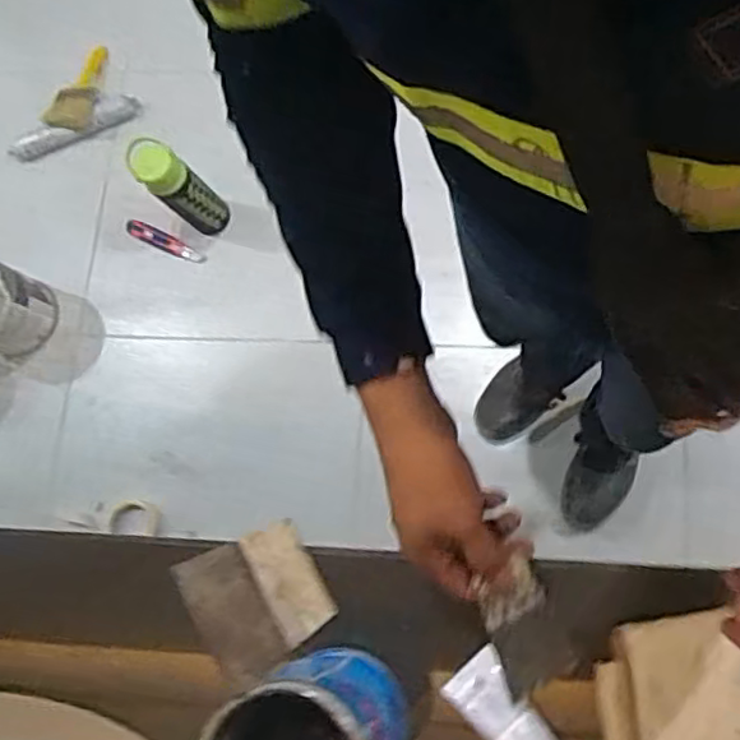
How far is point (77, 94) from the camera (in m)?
1.61
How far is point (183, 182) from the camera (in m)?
1.41
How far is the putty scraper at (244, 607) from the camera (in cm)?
58.2
